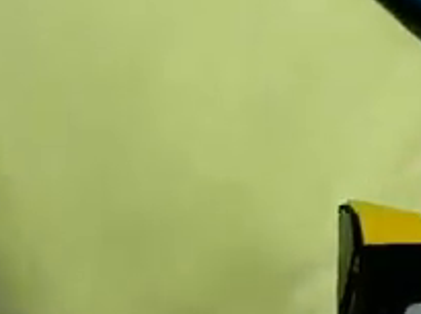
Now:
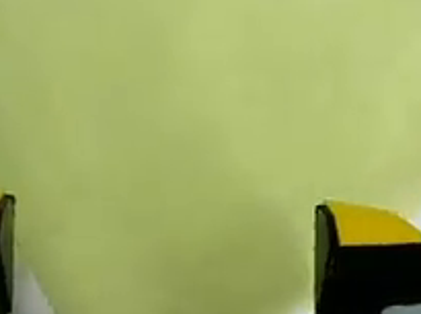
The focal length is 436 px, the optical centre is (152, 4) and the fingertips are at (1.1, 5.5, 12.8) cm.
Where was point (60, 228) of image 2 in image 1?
[44, 284]
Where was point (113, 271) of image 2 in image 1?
out of view
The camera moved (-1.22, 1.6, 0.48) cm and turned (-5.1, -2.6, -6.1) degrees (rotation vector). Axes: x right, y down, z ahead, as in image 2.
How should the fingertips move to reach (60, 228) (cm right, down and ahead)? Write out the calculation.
In image 1: (44, 284)
Lens distortion: too large to triangulate
Depth by eye ≈ 13.9 cm
Right of the camera ≈ -3.3 cm
Down from the camera ≈ 8.0 cm
From the fingertips = (right, down, depth) − fingertips = (-3.3, 8.0, 13.9) − (1.1, 5.5, 12.8) = (-4.4, 2.5, 1.1) cm
If I closed now, would that point be between the fingertips? no
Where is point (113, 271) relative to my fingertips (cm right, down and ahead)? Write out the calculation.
In image 1: out of view, so can't triangulate
Depth by eye ≈ 13.0 cm
Right of the camera ≈ -1.4 cm
Down from the camera ≈ 9.2 cm
From the fingertips = (right, down, depth) − fingertips = (-1.4, 9.2, 13.0) − (1.1, 5.5, 12.8) = (-2.5, 3.7, 0.2) cm
If I closed now, would that point be between the fingertips? no
